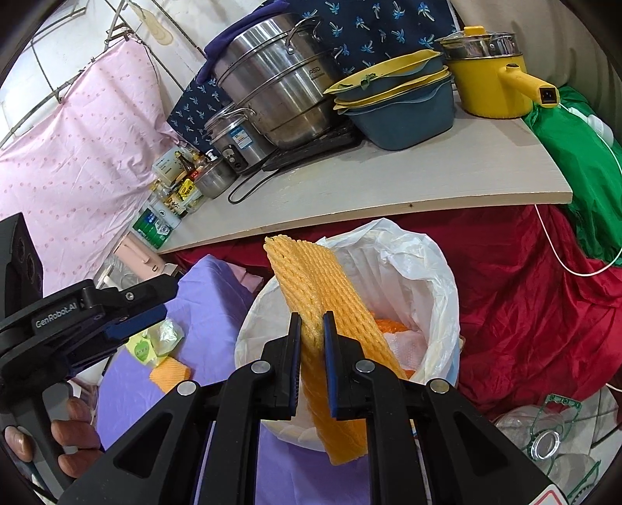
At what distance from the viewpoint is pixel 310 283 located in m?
0.127

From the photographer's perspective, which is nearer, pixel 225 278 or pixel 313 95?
pixel 313 95

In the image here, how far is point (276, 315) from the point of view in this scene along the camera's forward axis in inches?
13.13

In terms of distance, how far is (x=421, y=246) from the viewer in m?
0.226

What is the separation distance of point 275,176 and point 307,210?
0.300 m

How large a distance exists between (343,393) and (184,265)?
1.025m

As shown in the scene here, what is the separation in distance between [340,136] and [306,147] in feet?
0.304

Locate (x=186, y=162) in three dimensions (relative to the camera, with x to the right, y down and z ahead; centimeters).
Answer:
(-67.0, -52.7, 107.8)

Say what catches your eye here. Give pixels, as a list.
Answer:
- orange foam net (311, 279)

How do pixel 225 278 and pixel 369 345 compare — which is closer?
pixel 369 345

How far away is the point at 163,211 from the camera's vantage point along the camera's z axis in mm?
1001

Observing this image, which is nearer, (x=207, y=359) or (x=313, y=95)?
(x=207, y=359)

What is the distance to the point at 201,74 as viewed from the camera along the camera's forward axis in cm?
40.4

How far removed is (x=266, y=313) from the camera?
0.324 meters

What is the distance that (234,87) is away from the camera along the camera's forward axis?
0.426 metres

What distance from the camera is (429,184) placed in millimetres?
268

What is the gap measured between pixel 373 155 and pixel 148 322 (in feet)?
1.383

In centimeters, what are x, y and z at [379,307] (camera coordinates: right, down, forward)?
(10.6, 7.3, 37.0)
